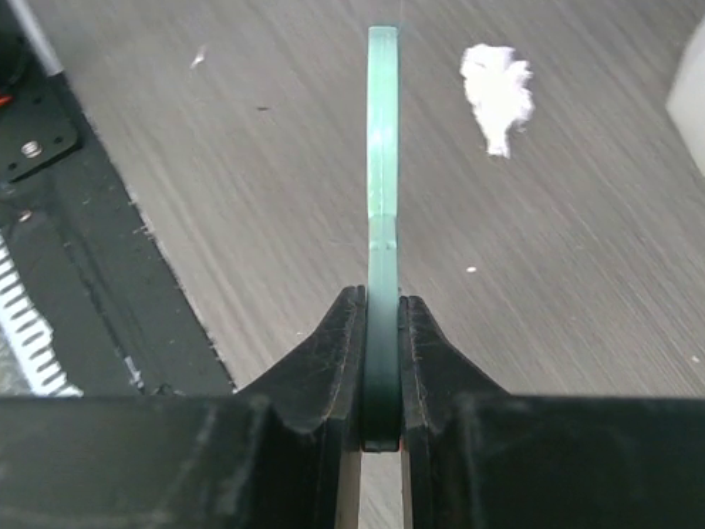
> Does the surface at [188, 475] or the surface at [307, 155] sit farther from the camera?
the surface at [307, 155]
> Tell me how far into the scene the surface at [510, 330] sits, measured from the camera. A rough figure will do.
40cm
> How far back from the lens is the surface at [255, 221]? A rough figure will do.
43cm
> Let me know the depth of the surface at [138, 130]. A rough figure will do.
45cm
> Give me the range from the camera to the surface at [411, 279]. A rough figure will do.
41cm
